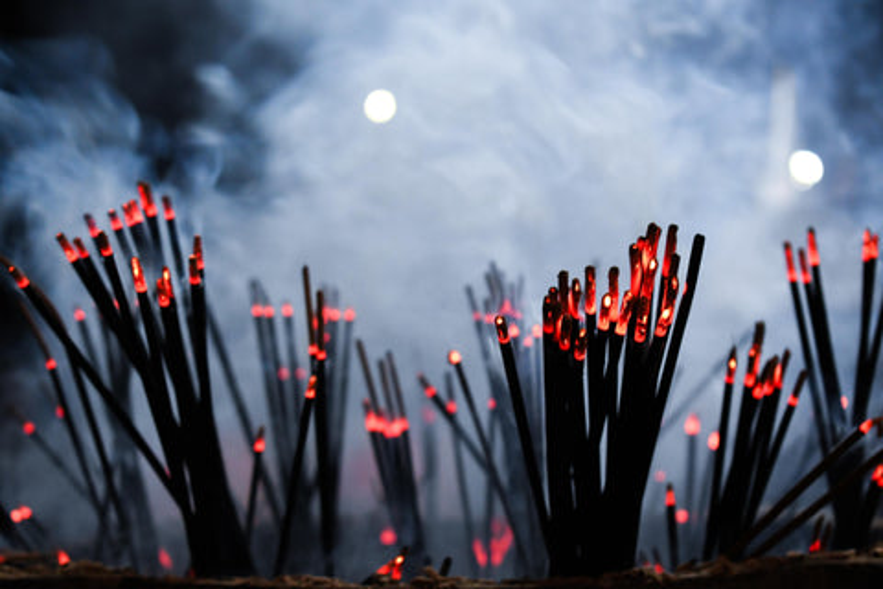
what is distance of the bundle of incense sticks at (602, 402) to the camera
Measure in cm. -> 64.6 cm
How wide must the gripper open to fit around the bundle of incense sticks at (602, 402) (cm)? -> 8.4 cm
